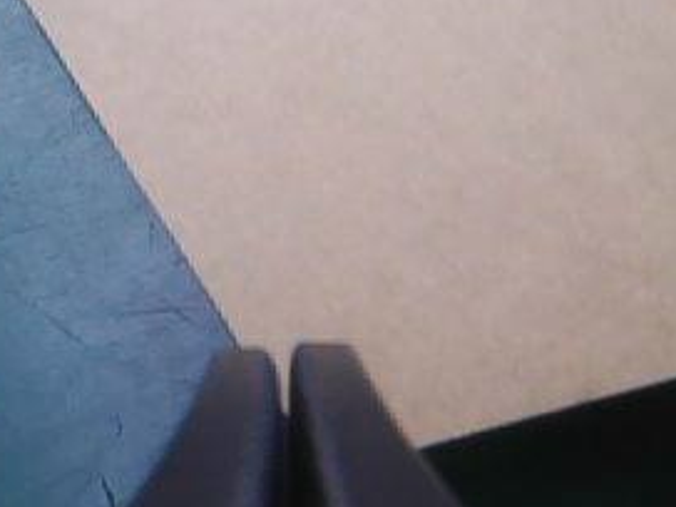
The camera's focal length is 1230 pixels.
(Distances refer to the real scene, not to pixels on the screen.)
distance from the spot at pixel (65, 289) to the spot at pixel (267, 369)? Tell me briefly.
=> Looks like 21.1 cm.
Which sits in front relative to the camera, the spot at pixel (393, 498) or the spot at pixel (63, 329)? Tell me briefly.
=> the spot at pixel (393, 498)
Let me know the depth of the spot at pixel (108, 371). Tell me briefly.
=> 30.0 cm.
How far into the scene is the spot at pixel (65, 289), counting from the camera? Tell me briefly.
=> 31.3 cm from the camera.
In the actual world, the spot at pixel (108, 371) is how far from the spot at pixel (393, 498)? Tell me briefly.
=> About 21.9 cm.
